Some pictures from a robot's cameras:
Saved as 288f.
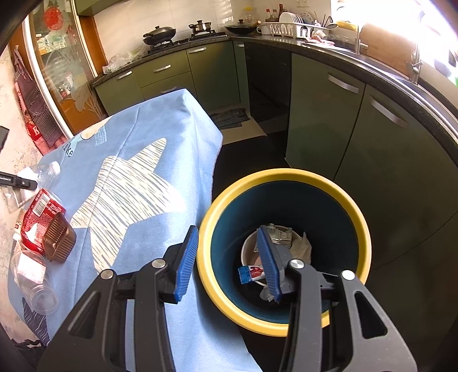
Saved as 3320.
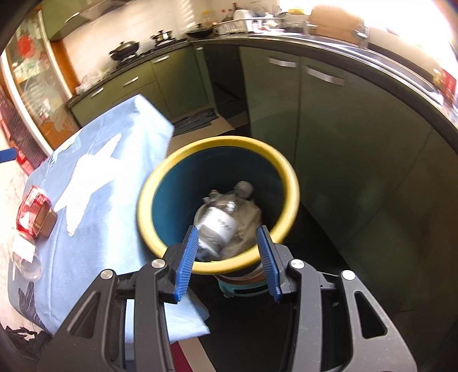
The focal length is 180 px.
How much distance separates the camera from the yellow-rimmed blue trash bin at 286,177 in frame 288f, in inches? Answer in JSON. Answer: {"estimate_in": 10.4}
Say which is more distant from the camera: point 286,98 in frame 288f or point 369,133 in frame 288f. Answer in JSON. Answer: {"estimate": "point 286,98 in frame 288f"}
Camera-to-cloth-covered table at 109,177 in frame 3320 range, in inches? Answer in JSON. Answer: {"estimate_in": 9.3}
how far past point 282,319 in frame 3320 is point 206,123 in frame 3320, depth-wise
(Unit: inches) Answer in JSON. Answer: {"estimate_in": 39.3}
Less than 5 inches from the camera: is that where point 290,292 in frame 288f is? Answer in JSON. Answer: {"estimate": true}
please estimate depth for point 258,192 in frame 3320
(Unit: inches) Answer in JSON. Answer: {"estimate_in": 13.5}
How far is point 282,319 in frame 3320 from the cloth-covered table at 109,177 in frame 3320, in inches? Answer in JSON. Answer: {"estimate_in": 31.4}
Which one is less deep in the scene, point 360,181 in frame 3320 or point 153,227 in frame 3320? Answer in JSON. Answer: {"estimate": "point 153,227 in frame 3320"}
